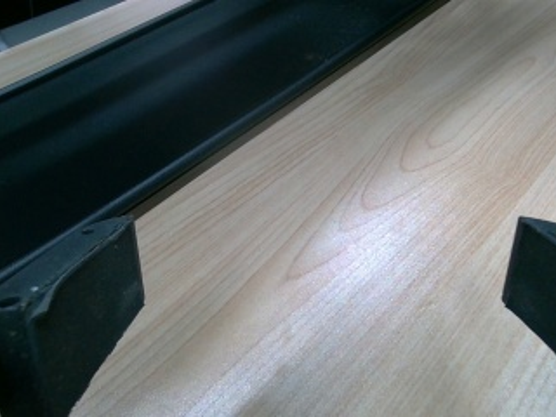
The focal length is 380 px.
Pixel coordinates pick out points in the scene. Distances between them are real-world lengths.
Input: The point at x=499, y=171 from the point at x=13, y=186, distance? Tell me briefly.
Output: Just about 299 mm.
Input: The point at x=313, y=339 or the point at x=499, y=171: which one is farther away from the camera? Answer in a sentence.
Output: The point at x=499, y=171 is farther.
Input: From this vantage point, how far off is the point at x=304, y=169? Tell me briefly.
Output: Somewhere near 240 mm.
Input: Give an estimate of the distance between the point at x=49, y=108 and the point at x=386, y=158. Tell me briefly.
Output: About 262 mm apart.
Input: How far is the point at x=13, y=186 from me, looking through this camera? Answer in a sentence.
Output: It's about 241 mm away.
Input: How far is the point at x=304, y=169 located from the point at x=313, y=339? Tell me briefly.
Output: Estimated: 110 mm.
